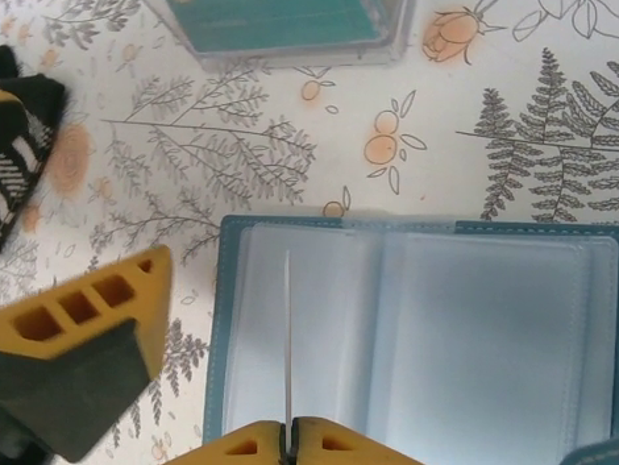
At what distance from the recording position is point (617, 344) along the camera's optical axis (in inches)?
5.54

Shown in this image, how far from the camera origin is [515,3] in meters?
0.17

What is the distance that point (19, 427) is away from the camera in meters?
0.12

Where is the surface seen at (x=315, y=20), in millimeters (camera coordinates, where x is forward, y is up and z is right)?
(193, 77, 2)

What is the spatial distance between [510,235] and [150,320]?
10.9cm

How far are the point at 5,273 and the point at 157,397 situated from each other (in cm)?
17.9

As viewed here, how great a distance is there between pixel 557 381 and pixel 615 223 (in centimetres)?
4.8

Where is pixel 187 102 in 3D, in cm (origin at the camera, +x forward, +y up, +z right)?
(25.8, 6.4, -6.1)

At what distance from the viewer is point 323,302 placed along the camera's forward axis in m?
0.19

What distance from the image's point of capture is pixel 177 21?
0.23 meters

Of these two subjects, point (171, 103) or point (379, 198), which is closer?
point (379, 198)

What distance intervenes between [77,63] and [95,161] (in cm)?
6.9

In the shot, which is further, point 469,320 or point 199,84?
point 199,84

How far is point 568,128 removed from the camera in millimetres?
159

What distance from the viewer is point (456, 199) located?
0.18 m

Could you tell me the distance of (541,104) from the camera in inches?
6.44

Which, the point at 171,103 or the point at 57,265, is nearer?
the point at 171,103

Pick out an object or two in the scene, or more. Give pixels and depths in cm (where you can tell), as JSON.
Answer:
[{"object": "card holder", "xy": [484, 339], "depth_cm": 16.0}, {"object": "thin card", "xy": [289, 339]}]
